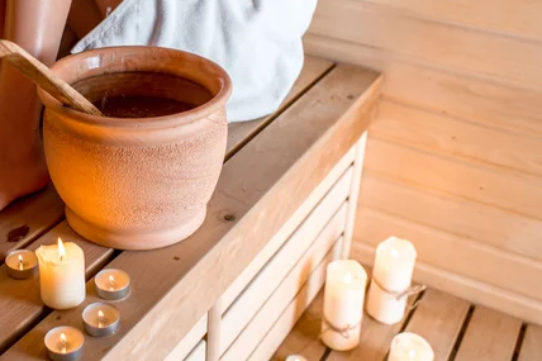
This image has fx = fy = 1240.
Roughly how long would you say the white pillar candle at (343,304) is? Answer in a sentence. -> The object referred to as the white pillar candle at (343,304) is roughly 0.5 ft long.
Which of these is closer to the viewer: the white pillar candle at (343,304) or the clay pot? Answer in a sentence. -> Of the white pillar candle at (343,304) and the clay pot, the lower depth value goes to the clay pot.
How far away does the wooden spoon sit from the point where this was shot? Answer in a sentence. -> Seen from the camera, the wooden spoon lies at a depth of 4.6 ft.
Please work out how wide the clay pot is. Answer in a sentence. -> For the clay pot, the width is 0.8 ft.
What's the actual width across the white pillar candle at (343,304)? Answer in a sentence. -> From the image, the width of the white pillar candle at (343,304) is estimated at 0.2 ft.
